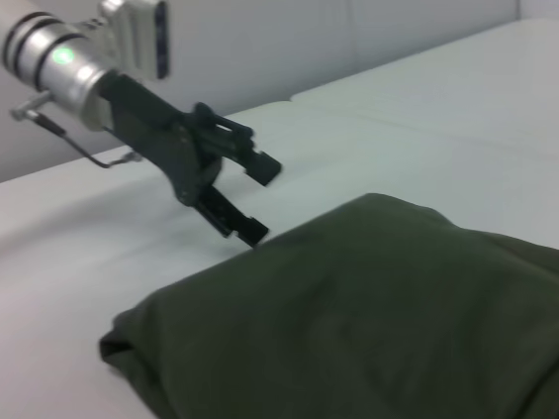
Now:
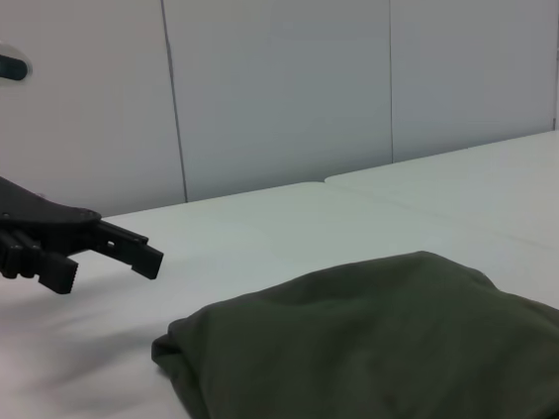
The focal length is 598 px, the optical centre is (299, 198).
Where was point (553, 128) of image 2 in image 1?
[517, 18]
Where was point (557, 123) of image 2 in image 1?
[521, 12]
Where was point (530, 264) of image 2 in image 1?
[481, 165]
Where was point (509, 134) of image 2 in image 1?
[472, 28]
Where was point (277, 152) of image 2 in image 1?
[240, 74]
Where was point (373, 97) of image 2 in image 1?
[331, 6]
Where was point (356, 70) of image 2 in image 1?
out of view
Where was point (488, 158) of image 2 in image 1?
[451, 58]
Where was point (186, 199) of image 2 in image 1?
hidden
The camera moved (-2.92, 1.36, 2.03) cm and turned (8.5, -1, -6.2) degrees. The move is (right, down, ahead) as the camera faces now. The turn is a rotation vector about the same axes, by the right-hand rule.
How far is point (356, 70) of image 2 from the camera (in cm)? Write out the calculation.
In image 1: out of view, so can't triangulate
Depth by eye ≈ 104.8 cm
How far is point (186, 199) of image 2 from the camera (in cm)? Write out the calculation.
In image 1: hidden, so can't triangulate
Depth by eye ≈ 95.5 cm
